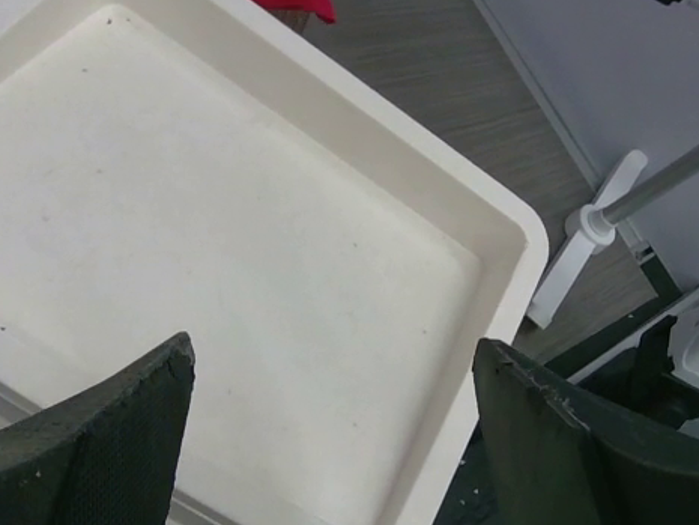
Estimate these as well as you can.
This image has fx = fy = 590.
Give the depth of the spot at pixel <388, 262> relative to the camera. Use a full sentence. Looking through the camera, the spot at pixel <388, 262> is about 302 millimetres away.
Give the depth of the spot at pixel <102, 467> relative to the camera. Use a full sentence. Looking through the camera, the spot at pixel <102, 467> is about 91 millimetres away.
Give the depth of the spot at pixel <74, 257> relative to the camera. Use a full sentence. Looking through the camera, the spot at pixel <74, 257> is about 240 millimetres away.
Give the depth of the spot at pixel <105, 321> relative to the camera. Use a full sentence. Looking through the camera, the spot at pixel <105, 321> is about 235 millimetres away.
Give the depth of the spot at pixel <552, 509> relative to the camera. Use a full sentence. Looking through the camera, the spot at pixel <552, 509> is about 96 millimetres away.
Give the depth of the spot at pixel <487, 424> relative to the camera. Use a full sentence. Looking through the camera, the spot at pixel <487, 424> is about 136 millimetres away.
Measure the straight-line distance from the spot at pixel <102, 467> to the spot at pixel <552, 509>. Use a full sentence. distance from the spot at pixel <102, 467> to the spot at pixel <552, 509> is roughly 73 millimetres
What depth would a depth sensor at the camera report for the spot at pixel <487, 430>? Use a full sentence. The camera is separated from the spot at pixel <487, 430> by 136 millimetres.
